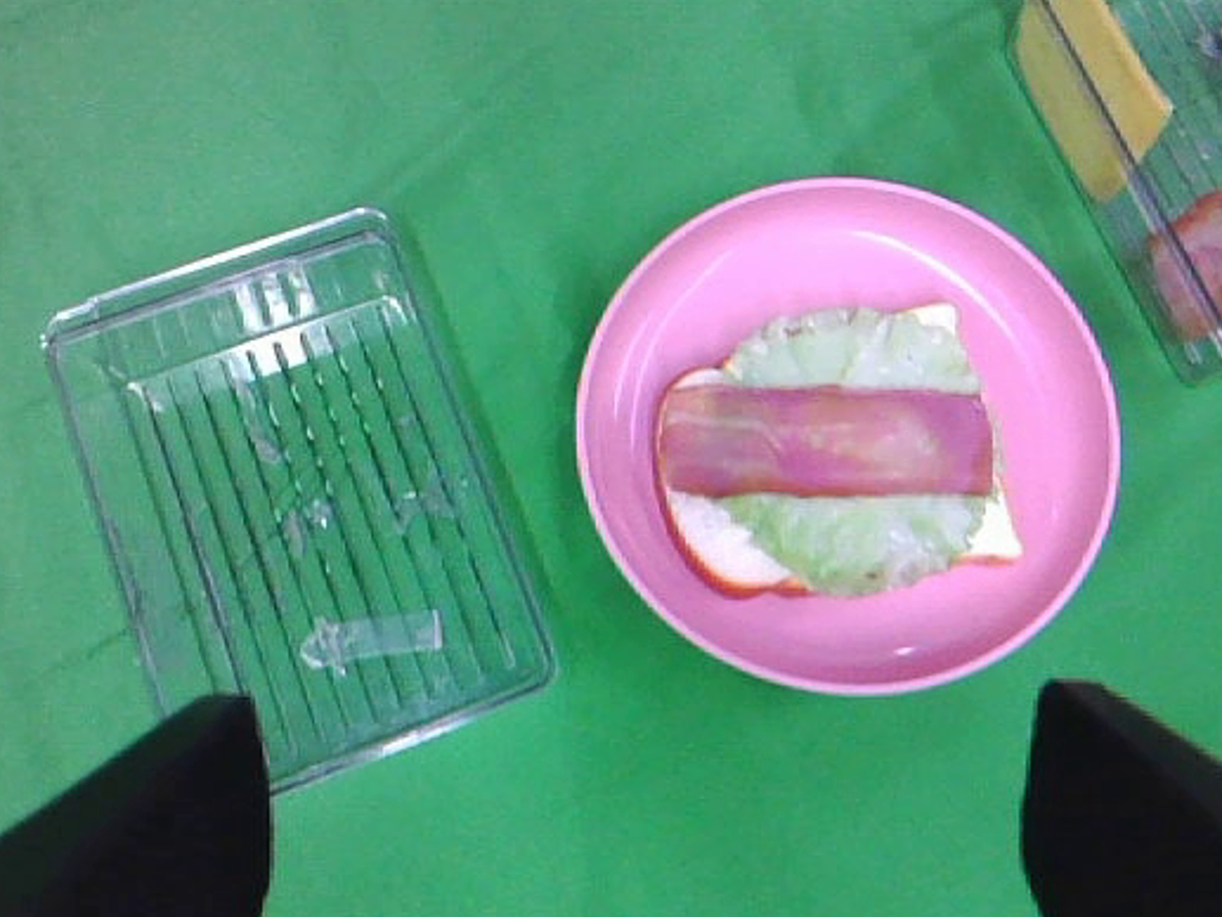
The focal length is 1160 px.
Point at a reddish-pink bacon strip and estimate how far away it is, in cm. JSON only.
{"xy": [729, 438], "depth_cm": 45.1}
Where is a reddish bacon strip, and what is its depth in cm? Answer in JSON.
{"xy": [1218, 242], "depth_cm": 42.4}
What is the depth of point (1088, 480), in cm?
46.0
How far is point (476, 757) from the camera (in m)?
0.451
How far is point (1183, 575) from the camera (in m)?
0.478
